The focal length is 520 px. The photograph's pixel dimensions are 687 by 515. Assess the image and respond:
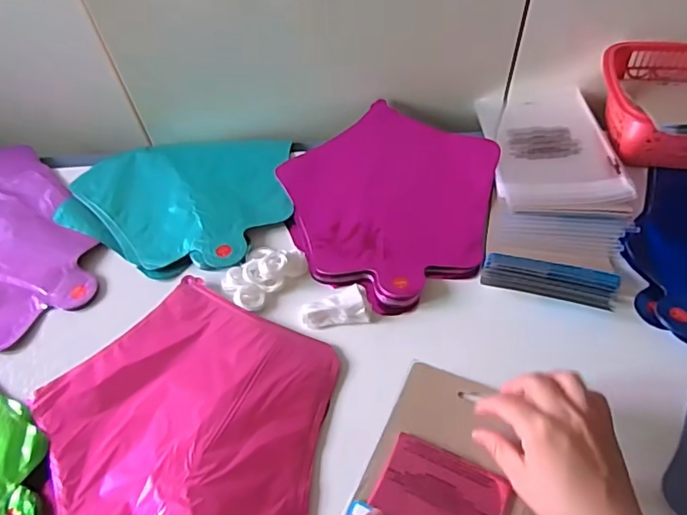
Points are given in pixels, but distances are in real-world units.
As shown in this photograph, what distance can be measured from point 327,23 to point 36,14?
805 mm

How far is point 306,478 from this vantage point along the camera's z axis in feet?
1.32

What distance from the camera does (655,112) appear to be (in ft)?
1.76

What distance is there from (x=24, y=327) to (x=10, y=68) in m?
0.84

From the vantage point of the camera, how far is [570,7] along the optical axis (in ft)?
2.06

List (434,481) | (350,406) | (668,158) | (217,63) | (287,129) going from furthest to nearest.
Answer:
(287,129) → (217,63) → (668,158) → (350,406) → (434,481)

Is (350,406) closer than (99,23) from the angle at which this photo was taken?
Yes

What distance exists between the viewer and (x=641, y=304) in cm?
47.7

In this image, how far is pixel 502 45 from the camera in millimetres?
677

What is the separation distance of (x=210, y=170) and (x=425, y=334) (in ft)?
1.01

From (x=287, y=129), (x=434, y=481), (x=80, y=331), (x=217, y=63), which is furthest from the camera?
(x=287, y=129)

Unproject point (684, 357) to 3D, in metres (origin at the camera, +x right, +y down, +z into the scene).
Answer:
(0.290, 0.085, 0.444)

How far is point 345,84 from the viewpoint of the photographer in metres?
0.71

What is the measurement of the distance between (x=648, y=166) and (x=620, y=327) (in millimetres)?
210

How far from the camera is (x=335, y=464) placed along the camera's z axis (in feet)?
1.34

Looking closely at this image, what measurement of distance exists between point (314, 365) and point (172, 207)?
247 millimetres

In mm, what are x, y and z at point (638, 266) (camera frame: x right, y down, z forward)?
(276, 9, 488)

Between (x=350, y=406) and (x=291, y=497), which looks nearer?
(x=291, y=497)

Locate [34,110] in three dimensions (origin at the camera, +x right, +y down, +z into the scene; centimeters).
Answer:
(-66.6, -31.7, 112.7)

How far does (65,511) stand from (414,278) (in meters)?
0.34

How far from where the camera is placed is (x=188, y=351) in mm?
465

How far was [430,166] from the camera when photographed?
57.1cm

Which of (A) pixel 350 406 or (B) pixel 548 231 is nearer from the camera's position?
(A) pixel 350 406
